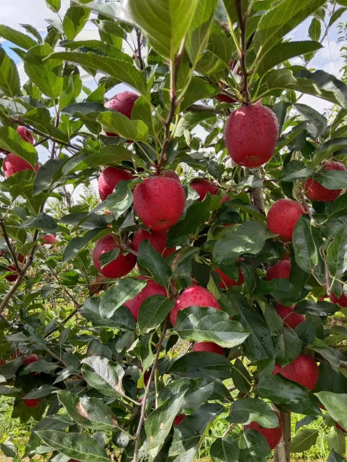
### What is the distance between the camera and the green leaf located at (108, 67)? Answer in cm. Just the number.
59.4

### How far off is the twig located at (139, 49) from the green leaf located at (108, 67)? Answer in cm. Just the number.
31.7

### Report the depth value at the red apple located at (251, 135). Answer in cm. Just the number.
72.1

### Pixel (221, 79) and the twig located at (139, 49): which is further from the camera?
twig located at (139, 49)

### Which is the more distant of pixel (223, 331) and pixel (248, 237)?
pixel (248, 237)

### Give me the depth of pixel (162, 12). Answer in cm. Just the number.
50.8

